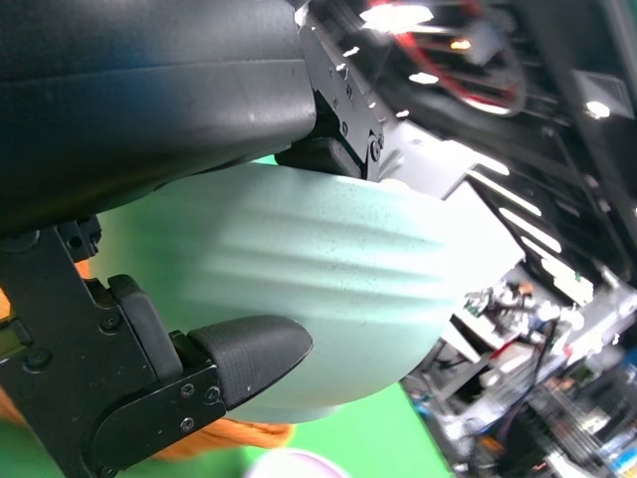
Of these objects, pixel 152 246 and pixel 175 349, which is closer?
pixel 175 349

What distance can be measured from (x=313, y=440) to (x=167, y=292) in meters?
0.392

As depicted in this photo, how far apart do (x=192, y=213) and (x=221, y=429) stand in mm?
200

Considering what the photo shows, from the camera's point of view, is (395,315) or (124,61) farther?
(395,315)

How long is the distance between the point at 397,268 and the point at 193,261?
0.059m

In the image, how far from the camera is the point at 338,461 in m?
0.445

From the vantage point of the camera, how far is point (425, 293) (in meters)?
0.127

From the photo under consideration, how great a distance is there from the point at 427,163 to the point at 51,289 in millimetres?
1497

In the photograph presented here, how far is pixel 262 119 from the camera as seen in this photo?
0.064 metres

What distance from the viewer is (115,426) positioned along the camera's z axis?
0.068m

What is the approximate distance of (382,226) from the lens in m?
0.111

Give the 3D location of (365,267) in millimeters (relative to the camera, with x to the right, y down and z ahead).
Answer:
(12, 8, 114)

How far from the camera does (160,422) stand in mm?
74

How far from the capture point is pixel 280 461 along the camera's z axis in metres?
0.351

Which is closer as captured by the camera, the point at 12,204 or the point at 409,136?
the point at 12,204

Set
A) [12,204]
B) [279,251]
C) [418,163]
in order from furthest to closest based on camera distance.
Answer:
[418,163]
[279,251]
[12,204]

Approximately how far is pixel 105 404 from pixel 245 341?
0.099ft

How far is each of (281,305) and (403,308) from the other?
0.040 metres

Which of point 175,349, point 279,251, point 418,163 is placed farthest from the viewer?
point 418,163

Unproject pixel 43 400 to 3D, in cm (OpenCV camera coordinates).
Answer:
(-4.5, 2.6, 6.2)

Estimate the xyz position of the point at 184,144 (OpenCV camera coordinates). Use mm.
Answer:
(-20, -14, 56)

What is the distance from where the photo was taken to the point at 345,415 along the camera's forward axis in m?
0.534

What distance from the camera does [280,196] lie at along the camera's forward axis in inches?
4.06
